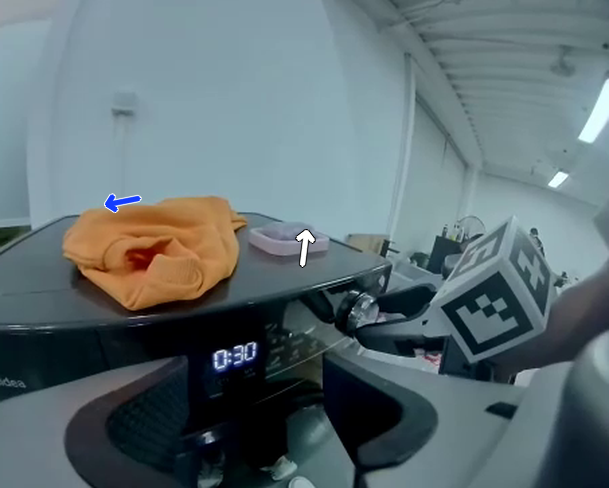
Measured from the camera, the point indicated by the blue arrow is 55 cm away.
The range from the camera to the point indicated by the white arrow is 34 cm.
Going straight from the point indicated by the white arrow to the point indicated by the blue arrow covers 78 cm.
